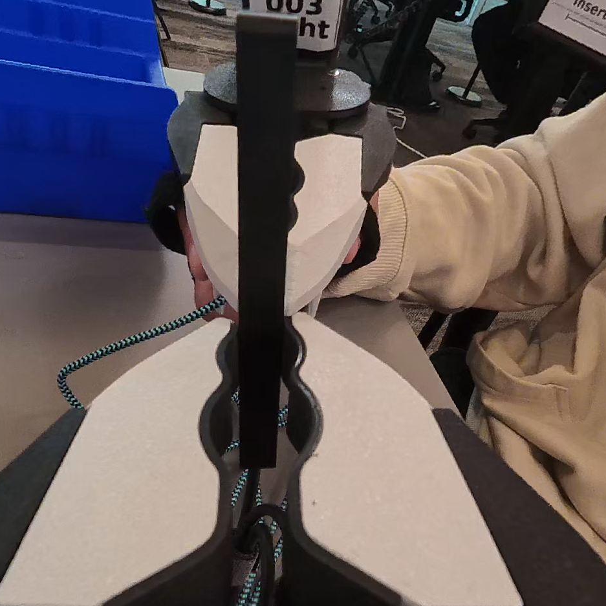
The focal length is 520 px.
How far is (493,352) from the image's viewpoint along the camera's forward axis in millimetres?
505

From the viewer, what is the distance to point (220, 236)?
16.7cm

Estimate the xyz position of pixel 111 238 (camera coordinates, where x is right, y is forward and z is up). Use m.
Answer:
(-0.135, 0.359, 0.042)

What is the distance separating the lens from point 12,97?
29.3 centimetres

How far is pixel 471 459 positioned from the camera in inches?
3.30

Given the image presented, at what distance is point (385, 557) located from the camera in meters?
0.07

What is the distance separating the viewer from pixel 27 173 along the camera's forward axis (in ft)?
1.08

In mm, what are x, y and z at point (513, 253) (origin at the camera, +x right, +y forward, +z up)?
(176, 468, 37)

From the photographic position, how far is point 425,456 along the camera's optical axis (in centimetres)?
8.4

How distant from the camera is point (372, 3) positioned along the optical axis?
3534mm

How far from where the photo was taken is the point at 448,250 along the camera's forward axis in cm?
41.8
